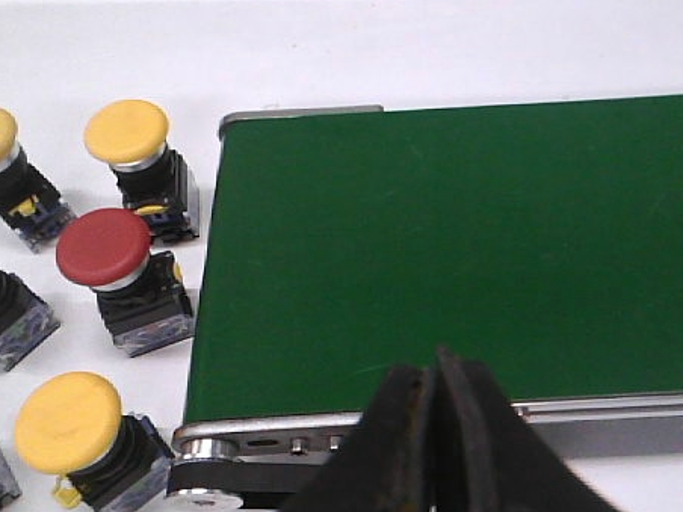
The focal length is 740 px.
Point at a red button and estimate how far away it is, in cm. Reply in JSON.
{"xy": [105, 245], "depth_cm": 31.2}
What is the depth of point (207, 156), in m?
0.434
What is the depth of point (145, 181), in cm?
36.1
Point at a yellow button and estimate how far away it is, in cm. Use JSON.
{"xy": [68, 422], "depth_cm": 27.5}
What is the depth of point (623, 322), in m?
0.293
